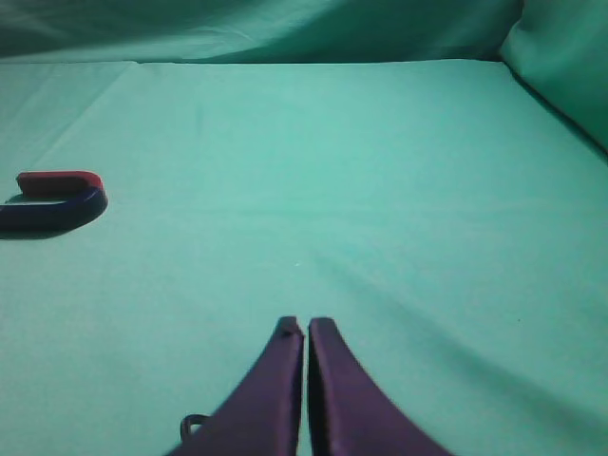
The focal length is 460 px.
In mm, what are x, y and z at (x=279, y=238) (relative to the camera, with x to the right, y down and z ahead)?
(-20, 21, 345)

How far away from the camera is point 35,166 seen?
16.63 inches

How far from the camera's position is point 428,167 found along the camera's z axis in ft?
1.381

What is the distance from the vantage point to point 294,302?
0.982 ft

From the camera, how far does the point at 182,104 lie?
52.2cm

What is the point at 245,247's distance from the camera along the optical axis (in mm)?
337

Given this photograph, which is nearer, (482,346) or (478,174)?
(482,346)

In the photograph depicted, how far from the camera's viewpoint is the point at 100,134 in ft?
1.534

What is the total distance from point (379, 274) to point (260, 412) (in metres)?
0.252

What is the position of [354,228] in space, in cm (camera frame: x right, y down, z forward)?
(3.7, 1.4, 35.5)

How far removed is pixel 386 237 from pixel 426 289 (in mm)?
54

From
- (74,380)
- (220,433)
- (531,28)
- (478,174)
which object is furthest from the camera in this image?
(531,28)

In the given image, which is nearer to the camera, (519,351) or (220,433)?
(220,433)

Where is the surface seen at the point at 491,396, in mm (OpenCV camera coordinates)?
(98, 99, 250)

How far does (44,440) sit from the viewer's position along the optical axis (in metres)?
0.230

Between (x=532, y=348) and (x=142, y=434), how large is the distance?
21.9cm

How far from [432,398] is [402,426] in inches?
7.77

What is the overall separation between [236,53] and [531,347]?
537mm

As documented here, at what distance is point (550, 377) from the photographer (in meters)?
0.259

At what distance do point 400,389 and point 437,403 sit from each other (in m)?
0.020

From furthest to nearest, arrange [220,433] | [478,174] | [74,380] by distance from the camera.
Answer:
1. [478,174]
2. [74,380]
3. [220,433]

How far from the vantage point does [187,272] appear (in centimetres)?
31.8

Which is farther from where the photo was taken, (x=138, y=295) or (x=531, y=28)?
(x=531, y=28)
